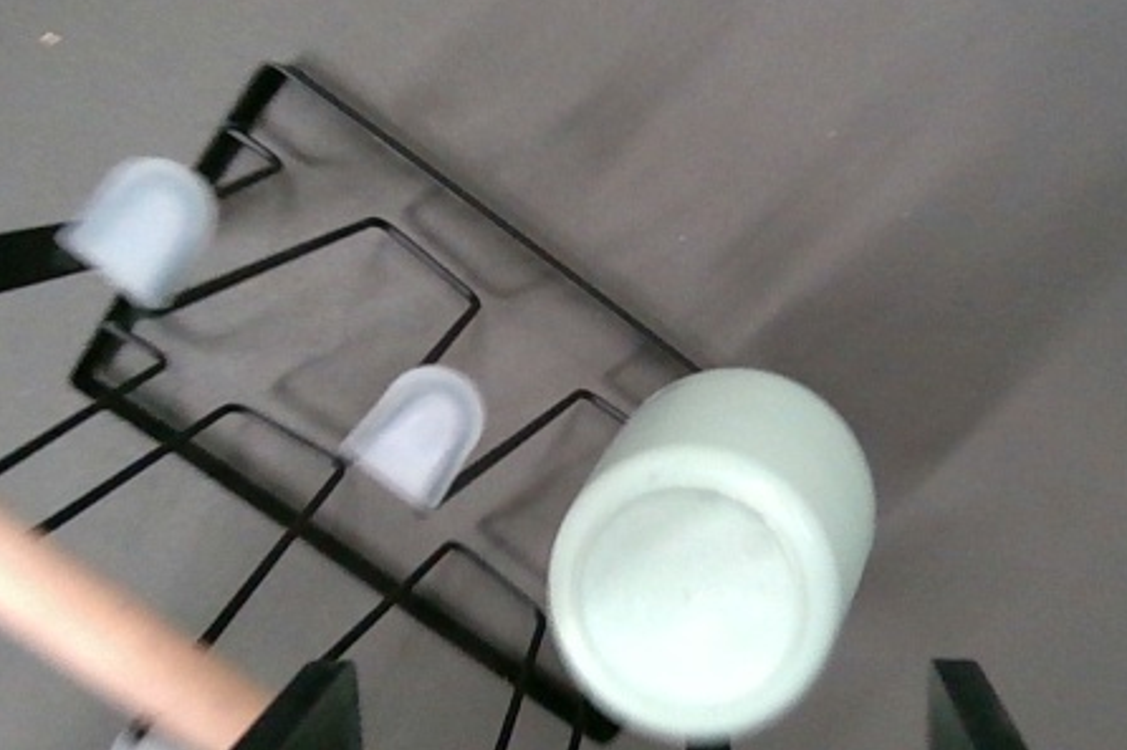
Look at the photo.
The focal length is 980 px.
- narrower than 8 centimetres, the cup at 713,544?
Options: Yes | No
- Yes
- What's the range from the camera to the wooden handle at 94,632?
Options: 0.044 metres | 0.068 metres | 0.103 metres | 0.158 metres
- 0.158 metres
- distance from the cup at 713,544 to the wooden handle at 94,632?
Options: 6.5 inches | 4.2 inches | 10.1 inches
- 4.2 inches
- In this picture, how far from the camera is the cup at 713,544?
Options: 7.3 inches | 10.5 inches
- 7.3 inches
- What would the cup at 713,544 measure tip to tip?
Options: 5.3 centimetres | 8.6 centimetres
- 8.6 centimetres
